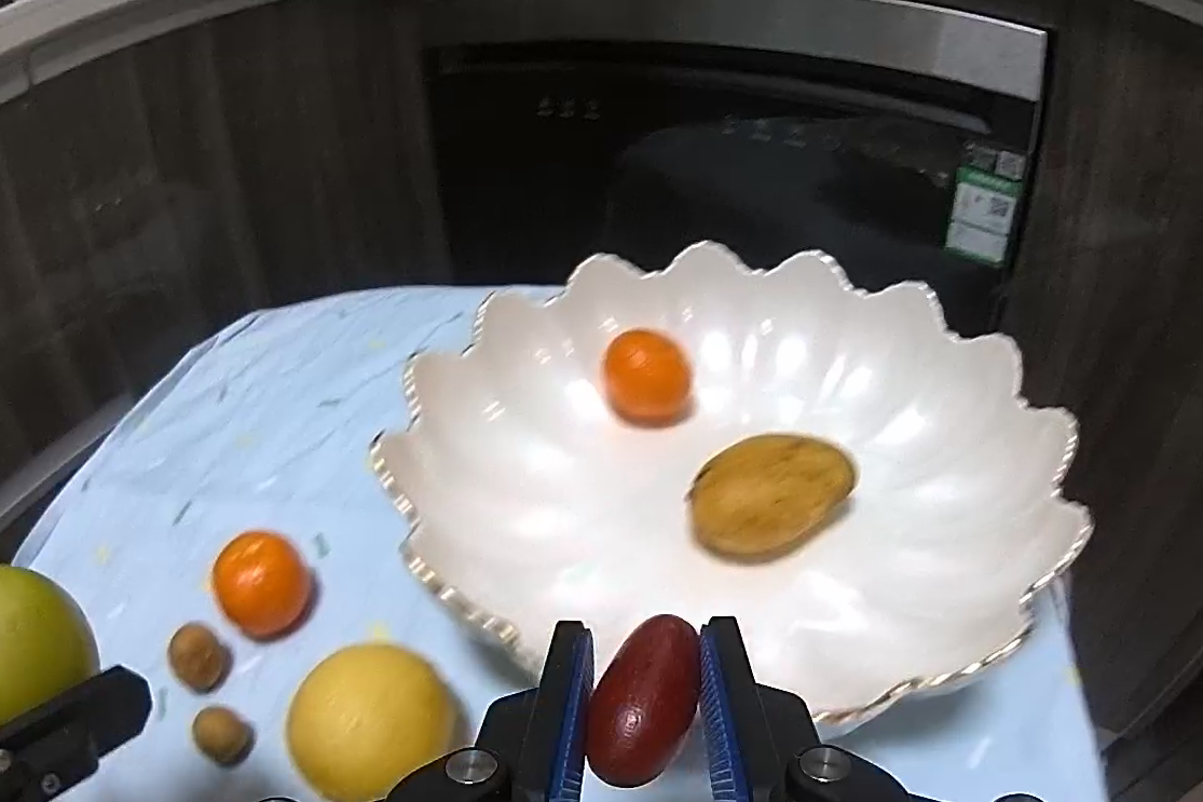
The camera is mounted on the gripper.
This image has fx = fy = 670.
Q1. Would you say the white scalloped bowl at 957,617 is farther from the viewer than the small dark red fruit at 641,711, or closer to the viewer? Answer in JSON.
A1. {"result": "farther"}

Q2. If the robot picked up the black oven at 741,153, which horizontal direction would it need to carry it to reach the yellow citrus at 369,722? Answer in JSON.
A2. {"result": "left"}

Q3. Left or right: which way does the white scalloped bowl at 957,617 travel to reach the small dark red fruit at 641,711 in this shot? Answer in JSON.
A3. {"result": "left"}

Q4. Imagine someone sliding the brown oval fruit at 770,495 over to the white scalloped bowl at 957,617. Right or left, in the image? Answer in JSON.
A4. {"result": "right"}

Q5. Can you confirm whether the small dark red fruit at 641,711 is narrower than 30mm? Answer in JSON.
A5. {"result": true}

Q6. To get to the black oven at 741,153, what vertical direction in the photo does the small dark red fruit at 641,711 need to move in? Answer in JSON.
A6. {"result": "up"}

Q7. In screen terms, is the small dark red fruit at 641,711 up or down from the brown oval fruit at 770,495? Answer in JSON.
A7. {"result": "down"}

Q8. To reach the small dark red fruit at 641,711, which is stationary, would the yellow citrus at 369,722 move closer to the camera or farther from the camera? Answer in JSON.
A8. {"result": "closer"}

